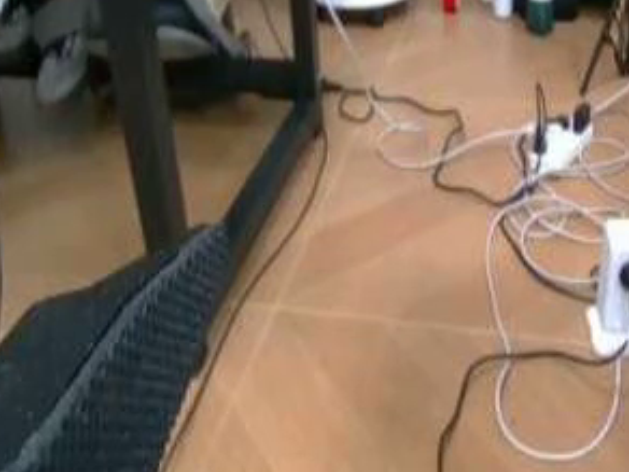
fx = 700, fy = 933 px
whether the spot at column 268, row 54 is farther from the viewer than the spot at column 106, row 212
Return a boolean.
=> true
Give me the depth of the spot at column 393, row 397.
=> 1.09 metres
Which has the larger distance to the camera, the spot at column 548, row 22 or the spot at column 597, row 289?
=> the spot at column 548, row 22
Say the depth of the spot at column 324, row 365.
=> 1.16 metres
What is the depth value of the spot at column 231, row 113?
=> 1.89 metres
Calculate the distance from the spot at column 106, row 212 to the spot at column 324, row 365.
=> 0.65 metres
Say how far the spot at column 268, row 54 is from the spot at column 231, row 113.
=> 0.38 metres
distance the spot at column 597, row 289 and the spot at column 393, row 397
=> 0.43 metres
